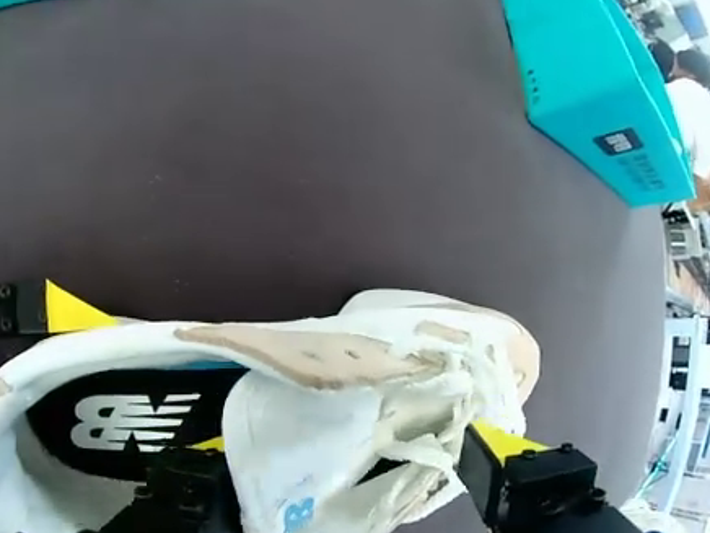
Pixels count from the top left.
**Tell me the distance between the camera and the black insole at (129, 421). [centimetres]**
10.5

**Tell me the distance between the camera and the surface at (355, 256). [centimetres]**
20.5

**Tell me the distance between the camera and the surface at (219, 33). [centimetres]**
17.6

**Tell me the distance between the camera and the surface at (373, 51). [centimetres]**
22.9

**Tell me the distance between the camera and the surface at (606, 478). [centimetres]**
38.6

